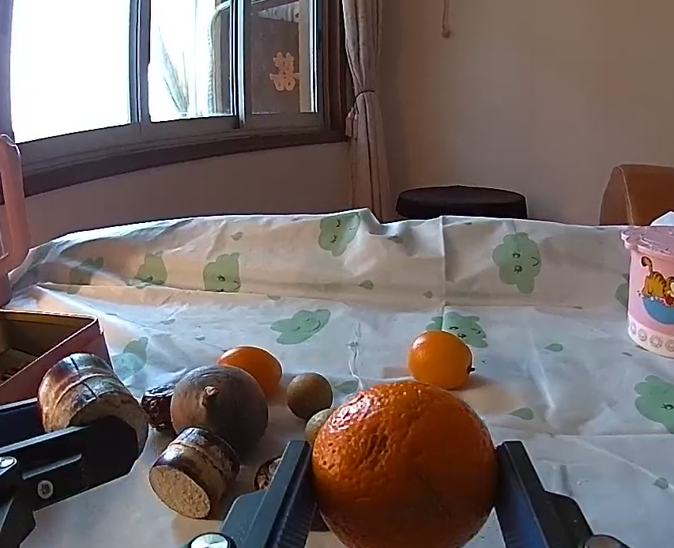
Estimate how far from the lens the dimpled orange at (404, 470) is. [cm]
Looks like 9.4cm.

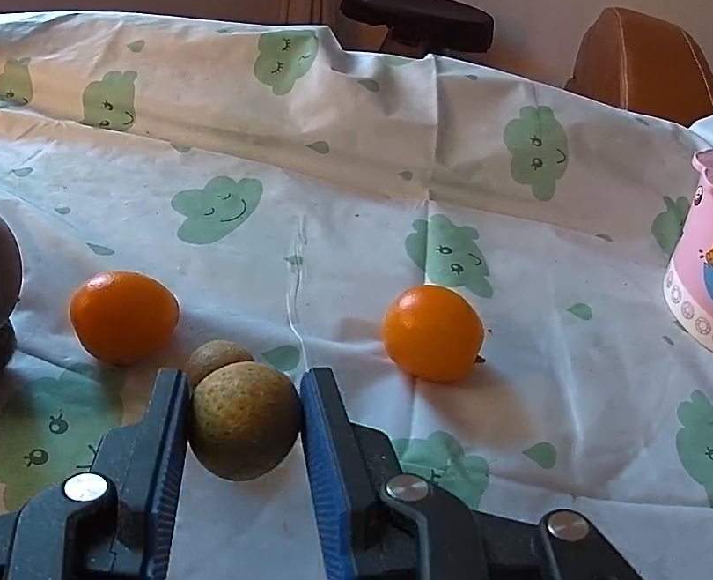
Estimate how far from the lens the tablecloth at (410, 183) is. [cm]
Looks like 32.2cm.

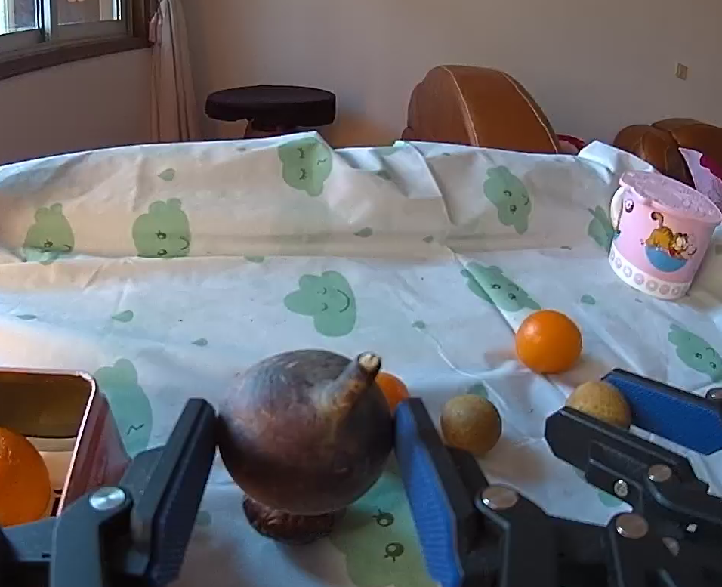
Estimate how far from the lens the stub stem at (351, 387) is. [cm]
Looks like 10.9cm.

